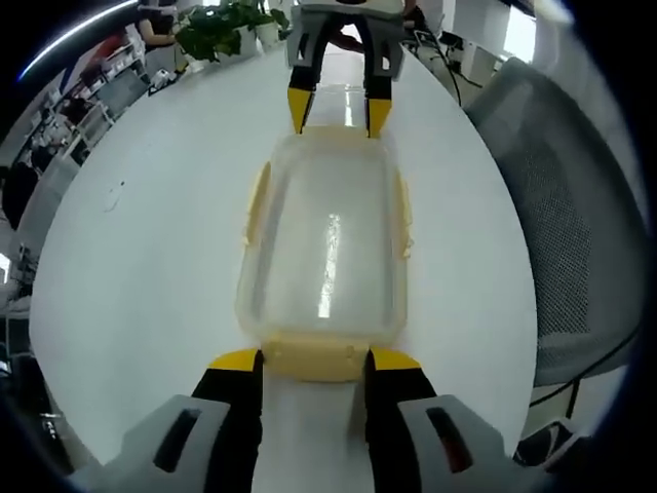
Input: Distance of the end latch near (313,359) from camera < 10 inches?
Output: yes
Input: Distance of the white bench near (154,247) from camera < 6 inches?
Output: no
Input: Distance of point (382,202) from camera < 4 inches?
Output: no
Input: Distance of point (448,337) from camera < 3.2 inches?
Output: no
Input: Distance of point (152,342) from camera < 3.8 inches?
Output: no
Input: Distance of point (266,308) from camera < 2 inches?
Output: no
